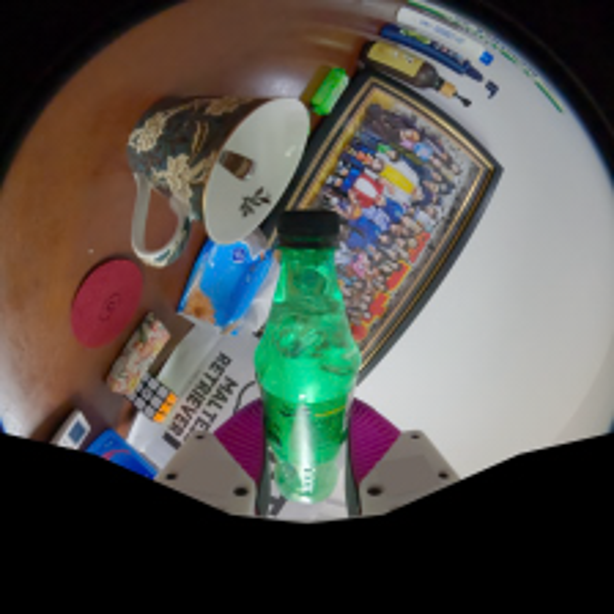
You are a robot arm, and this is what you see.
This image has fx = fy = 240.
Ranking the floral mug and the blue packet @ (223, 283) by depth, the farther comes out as the blue packet.
